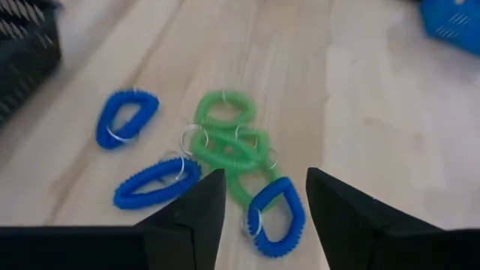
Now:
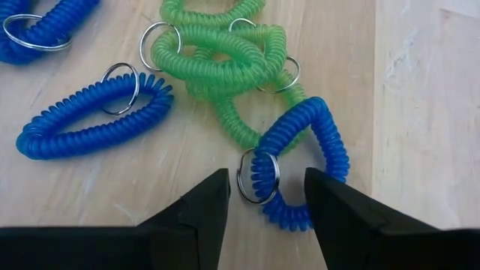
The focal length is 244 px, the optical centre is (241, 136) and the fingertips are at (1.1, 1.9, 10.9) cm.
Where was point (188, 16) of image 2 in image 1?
[211, 122]
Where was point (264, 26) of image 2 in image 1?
[256, 130]
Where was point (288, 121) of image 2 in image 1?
[269, 190]
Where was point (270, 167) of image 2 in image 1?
[256, 216]
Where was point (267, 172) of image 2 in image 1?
[255, 220]
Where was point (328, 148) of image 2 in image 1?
[293, 206]
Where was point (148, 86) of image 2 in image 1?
[188, 166]
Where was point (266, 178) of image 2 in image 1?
[255, 224]
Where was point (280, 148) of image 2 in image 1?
[264, 205]
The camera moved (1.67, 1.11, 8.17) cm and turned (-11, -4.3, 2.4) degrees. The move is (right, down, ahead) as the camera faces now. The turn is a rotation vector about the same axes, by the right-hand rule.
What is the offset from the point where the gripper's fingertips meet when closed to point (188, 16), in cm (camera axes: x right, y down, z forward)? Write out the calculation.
In image 1: (211, 122)
Lens distortion: small
Corrected for the turn = (211, 122) rotated by (11, 4.3, -2.4) degrees = (227, 75)
Parallax in y = 75 - 16 = 59 px
Pixels from centre = 75 - 136 = -61 px
Depth = (focal length × move down - pixels from centre × move ahead) / parallax = (244 × 1.11 - (-61) × 8.17) / 59 = (270.84 - (-498.37)) / 59 = 769.21 / 59 = 13.0 cm
Right of the camera = (x - centre x) × depth / focal length = (188 - 241) × 13.0 / 244 = -2.8 cm
Down from the camera = (y - centre y) × depth / focal length = (16 - 136) × 13.0 / 244 = -6.4 cm
From the fingertips = (right, down, depth) - fingertips = (-2.8, -6.4, 13.0) - (1.1, 1.9, 10.9) = (-3.9, -8.3, 2.1) cm
Between the fingers? no
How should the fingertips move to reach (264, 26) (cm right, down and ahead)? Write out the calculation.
In image 1: (256, 130)
Lens distortion: small
Corrected for the turn = (256, 130) rotated by (11, 4.3, -2.4) degrees = (274, 81)
Parallax in y = 81 - 26 = 55 px
Pixels from centre = 81 - 136 = -55 px
Depth = (focal length × move down - pixels from centre × move ahead) / parallax = (244 × 1.11 - (-55) × 8.17) / 55 = (270.84 - (-449.35)) / 55 = 720.19 / 55 = 13.1 cm
Right of the camera = (x - centre x) × depth / focal length = (264 - 241) × 13.1 / 244 = 1.2 cm
Down from the camera = (y - centre y) × depth / focal length = (26 - 136) × 13.1 / 244 = -5.9 cm
From the fingertips = (right, down, depth) - fingertips = (1.2, -5.9, 13.1) - (1.1, 1.9, 10.9) = (0.1, -7.8, 2.2) cm
Between the fingers? no
